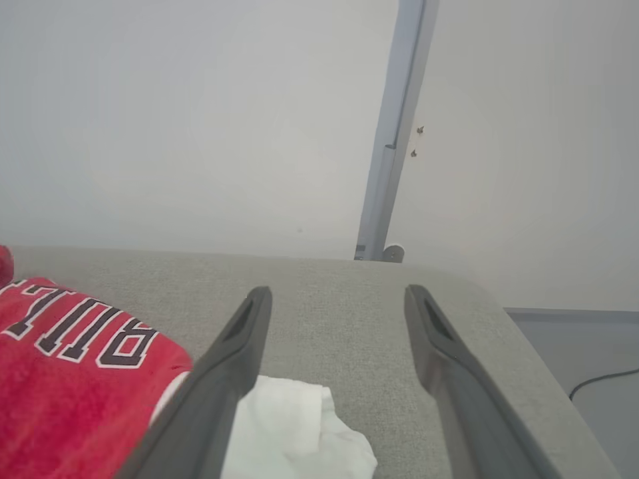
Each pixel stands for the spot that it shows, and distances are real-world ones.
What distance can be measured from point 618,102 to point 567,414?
546 mm

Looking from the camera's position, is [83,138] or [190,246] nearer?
[83,138]

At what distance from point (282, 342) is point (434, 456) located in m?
0.138

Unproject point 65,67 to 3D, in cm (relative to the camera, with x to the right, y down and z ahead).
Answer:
(-30.4, -20.6, 38.9)

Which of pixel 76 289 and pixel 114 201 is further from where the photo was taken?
pixel 114 201

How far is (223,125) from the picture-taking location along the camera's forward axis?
44.4 cm

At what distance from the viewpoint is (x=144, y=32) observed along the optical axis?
0.380 metres

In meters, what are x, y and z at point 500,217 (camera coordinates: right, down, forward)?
(0.353, -0.044, 0.628)

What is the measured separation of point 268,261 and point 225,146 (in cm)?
18.8

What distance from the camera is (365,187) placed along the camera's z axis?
1.669ft

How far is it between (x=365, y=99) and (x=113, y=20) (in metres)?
0.311

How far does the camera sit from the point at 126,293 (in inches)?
12.30

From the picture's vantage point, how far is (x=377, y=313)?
1.071ft

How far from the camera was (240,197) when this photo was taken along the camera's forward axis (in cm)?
50.0

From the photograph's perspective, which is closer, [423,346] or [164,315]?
[423,346]

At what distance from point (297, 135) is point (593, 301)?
33.44 inches

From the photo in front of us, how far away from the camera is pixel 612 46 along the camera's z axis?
46.8 cm

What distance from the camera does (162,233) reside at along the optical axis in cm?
51.7

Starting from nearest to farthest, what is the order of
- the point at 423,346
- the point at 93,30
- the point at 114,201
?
the point at 423,346, the point at 93,30, the point at 114,201

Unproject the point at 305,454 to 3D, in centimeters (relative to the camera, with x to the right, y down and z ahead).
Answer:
(-0.7, 11.2, 17.0)

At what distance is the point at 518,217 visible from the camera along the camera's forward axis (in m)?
0.631

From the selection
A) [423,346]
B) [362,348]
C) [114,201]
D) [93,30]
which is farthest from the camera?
[114,201]

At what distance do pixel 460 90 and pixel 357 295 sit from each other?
368 mm
